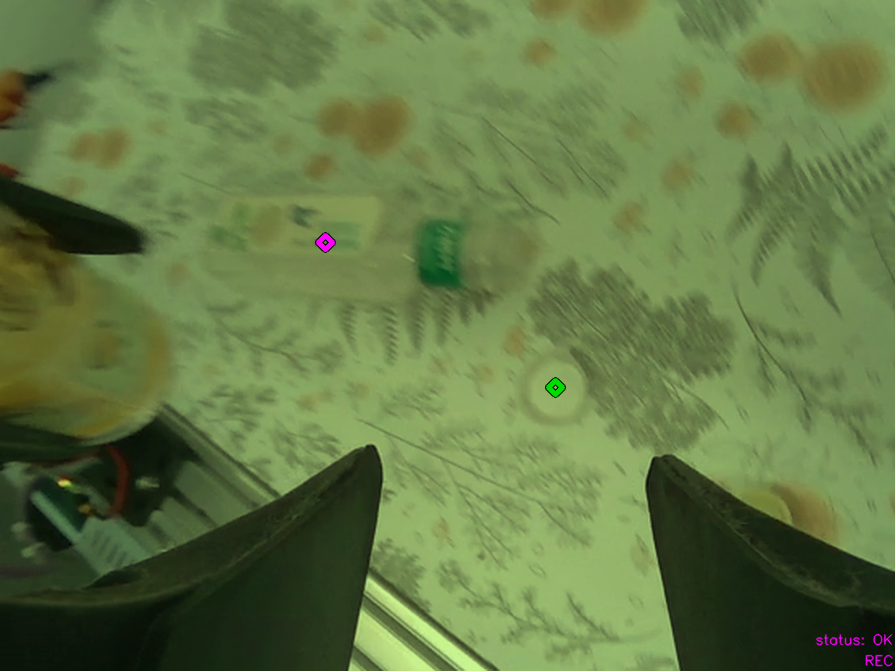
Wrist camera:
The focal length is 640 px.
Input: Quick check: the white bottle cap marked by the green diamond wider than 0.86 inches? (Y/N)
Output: Y
